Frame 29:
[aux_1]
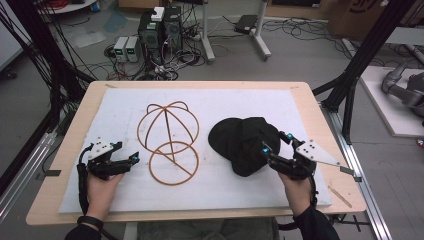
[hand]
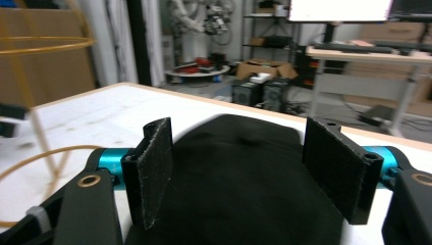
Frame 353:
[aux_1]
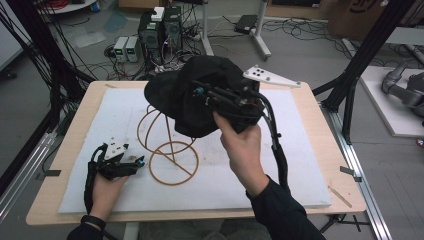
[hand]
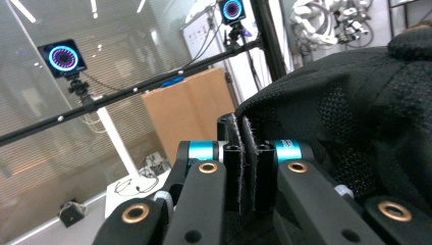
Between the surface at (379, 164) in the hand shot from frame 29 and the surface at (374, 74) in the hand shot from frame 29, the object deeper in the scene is the surface at (374, 74) in the hand shot from frame 29.
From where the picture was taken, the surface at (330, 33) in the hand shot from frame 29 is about 5.1 ft away.
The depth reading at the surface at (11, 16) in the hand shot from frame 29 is 4.6 ft.
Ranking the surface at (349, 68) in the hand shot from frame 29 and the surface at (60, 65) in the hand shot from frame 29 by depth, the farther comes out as the surface at (349, 68) in the hand shot from frame 29.
